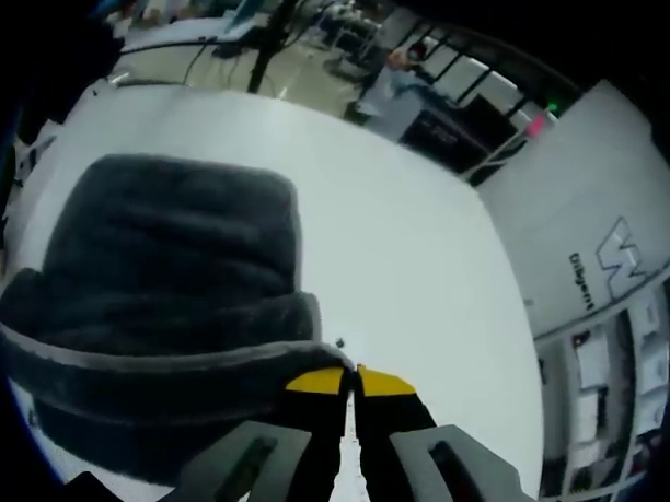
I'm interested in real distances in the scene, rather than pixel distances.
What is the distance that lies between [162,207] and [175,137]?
14.9 centimetres

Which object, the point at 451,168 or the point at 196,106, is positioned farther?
the point at 451,168

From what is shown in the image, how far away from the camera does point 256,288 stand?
210mm

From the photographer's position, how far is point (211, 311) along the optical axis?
0.178m

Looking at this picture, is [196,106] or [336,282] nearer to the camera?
[336,282]

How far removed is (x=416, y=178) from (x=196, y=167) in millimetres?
443

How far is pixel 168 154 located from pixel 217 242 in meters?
0.173

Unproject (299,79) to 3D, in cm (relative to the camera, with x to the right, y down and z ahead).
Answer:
(-47.3, -216.4, 230.7)

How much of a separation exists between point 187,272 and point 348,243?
196 mm

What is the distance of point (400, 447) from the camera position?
4.7 cm

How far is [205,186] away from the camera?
0.237m

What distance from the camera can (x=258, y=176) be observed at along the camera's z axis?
0.919 feet

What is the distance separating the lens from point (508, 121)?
1.966 metres

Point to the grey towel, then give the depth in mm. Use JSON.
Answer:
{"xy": [166, 264], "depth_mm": 177}

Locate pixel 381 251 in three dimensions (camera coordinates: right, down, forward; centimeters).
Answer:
(6.5, 0.0, 32.1)

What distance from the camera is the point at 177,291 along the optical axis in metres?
0.172

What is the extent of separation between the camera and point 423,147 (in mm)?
1851

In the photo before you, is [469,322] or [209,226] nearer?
[209,226]
